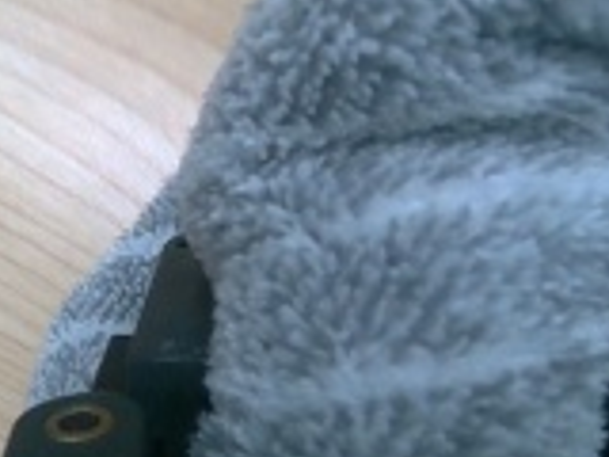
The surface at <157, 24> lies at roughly 8.1 inches from the camera.
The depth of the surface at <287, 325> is 2.9 inches.
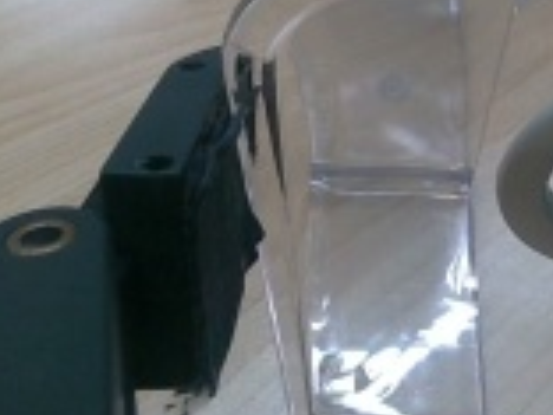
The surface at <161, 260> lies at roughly 3.3 inches from the camera.
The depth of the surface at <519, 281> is 8.1 inches.
